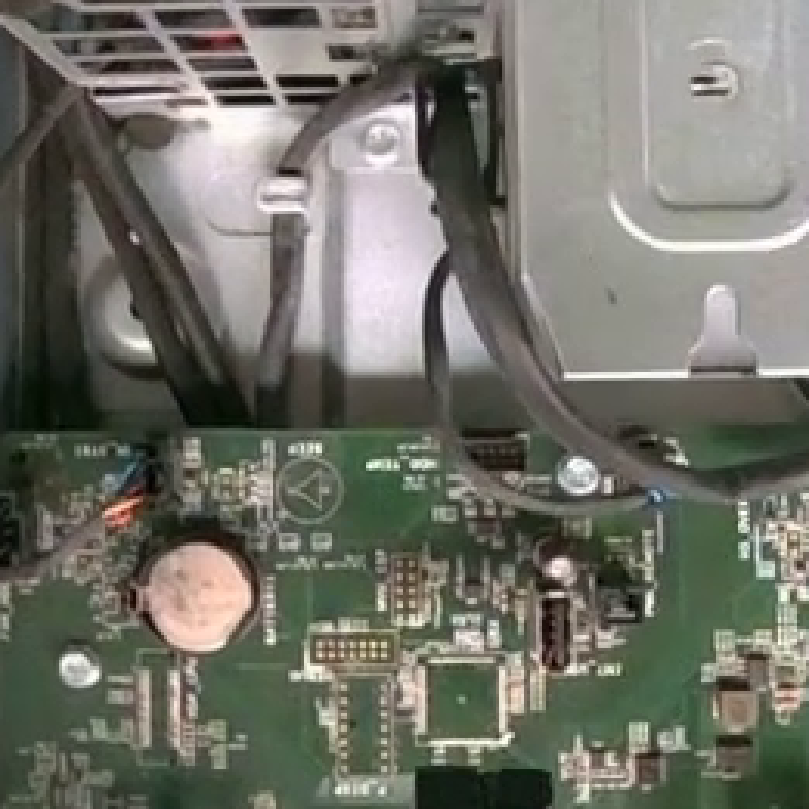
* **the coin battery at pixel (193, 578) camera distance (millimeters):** 226
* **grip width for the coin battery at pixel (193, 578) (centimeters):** 2.2
